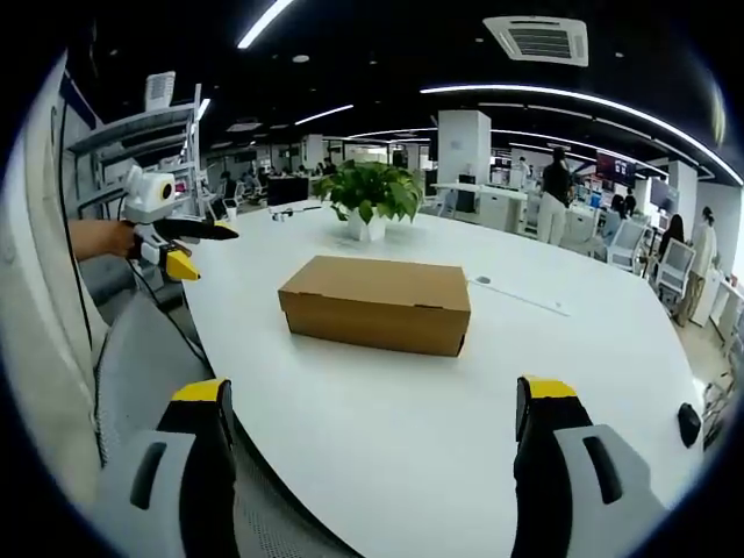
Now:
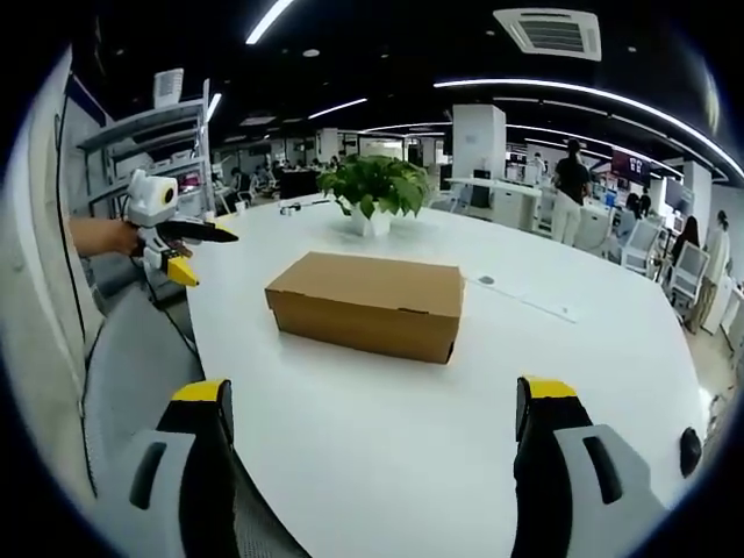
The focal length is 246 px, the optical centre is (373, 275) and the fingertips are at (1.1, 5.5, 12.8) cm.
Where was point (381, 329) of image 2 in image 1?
[394, 326]
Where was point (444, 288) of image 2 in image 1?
[451, 286]
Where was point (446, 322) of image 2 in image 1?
[458, 317]
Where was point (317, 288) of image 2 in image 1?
[330, 289]
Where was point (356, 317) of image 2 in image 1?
[372, 315]
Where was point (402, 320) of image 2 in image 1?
[416, 316]
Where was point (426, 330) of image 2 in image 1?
[438, 325]
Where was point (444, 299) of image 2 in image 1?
[453, 296]
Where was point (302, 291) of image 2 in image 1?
[318, 291]
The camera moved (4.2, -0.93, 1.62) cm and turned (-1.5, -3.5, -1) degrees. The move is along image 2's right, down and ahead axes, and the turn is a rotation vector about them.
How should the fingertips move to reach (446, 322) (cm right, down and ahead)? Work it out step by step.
Match in image 1: (458, 317)
Lens distortion: small
With the camera's turn undone = (458, 317) rotated by (1.5, 3.5, 1) degrees = (474, 313)
Parallax in x = 474 − 446 = 28 px
Pixels from centre = 474 − 373 = 101 px
Depth = (focal length × move right − pixels from centre × move ahead) / parallax = (246 × 4.2 − 101 × 1.62) / 28 = (1033.2 − 163.62) / 28 = 869.58 / 28 = 31.1 cm
Right of the camera ≈ 9.7 cm
Down from the camera ≈ 6.3 cm
Offset = (right, down, depth) − fingertips = (9.7, 6.3, 31.1) − (1.1, 5.5, 12.8) = (8.6, 0.8, 18.3) cm
Would closing now pinch that exact spot? no
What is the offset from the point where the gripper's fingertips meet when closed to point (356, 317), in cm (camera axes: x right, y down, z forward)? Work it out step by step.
Match in image 1: (372, 315)
Lens distortion: small
With the camera's turn undone = (372, 315) rotated by (1.5, 3.5, 1) degrees = (386, 309)
Parallax in x = 386 − 356 = 30 px
Pixels from centre = 386 − 373 = 13 px
Depth = (focal length × move right − pixels from centre × move ahead) / parallax = (246 × 4.2 − 13 × 1.62) / 30 = (1033.2 − 21.06) / 30 = 1012.14 / 30 = 33.7 cm
Right of the camera ≈ -2.4 cm
Down from the camera ≈ 6.0 cm
Offset = (right, down, depth) − fingertips = (-2.4, 6.0, 33.7) − (1.1, 5.5, 12.8) = (-3.5, 0.5, 20.9) cm
Would closing now pinch that exact spot? no
